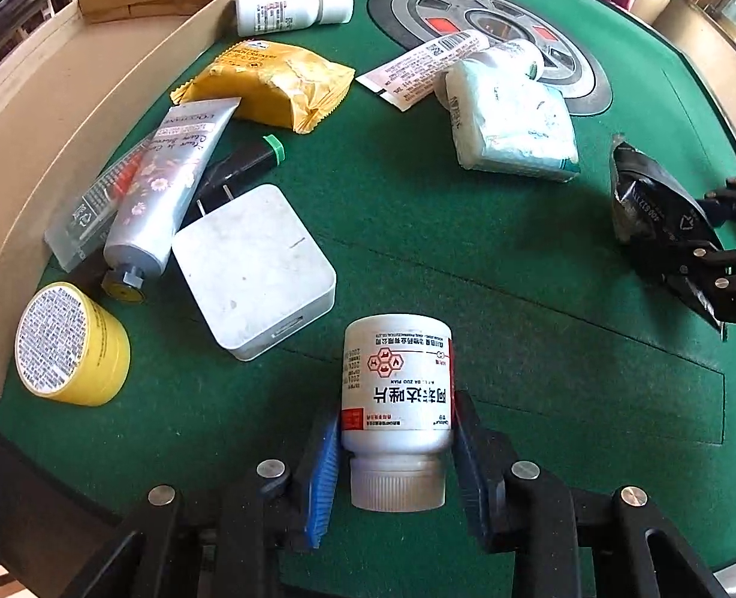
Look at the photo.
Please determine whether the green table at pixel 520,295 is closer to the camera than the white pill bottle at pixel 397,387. Nope
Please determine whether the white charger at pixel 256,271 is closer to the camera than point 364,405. Nope
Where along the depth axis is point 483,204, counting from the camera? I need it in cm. About 17.4 cm
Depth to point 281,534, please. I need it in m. About 0.063 m
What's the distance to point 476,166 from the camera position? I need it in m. About 0.167 m
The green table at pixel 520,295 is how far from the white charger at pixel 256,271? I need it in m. About 0.112 m
